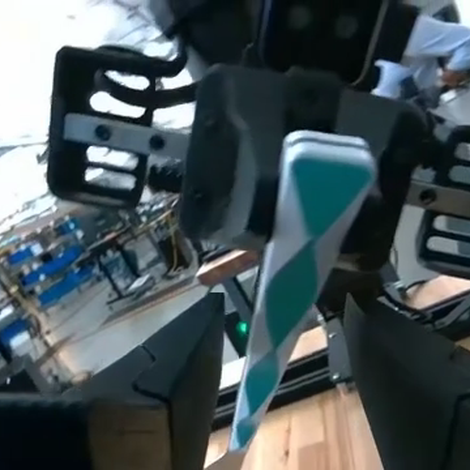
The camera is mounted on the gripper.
**How far up or down in the gripper frame must the TCP shift to be aligned with the teal-and-white patterned utensil at [287, 287]? (Unit: m) Roughly is fine.**
0.02m up

